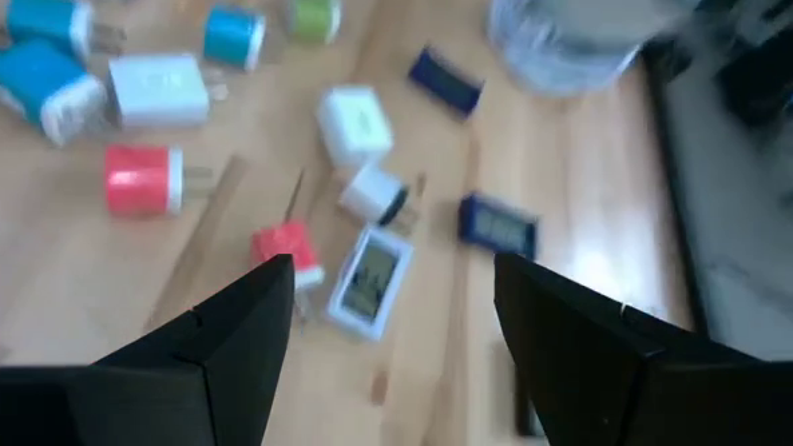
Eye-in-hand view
Tell me whether the jaws would still fall short of the red-and-white block at <282, 239> once pushed 2.2 in along their axis.
Answer:
Yes
Am I to the right of the white cube at <352, 116>, meaning I should slide left?
Answer:
Yes
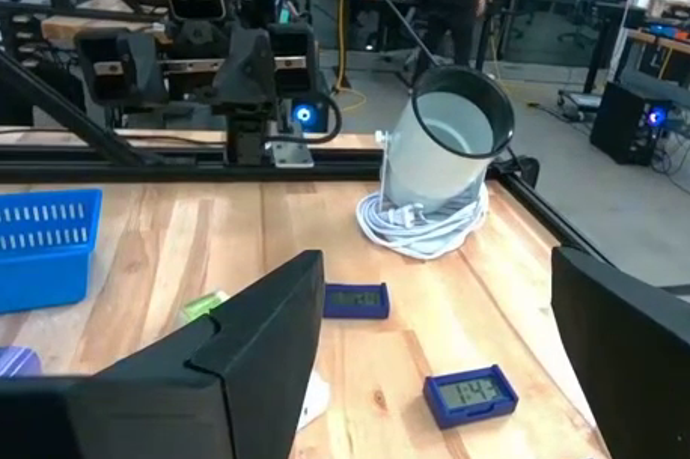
Tell me whether the jaws would still fall short of the purple block at <9, 361> once pushed 10 in along their axis.
Answer:
No
Am I to the right of the purple block at <9, 361>, meaning I should slide left?
Answer:
Yes
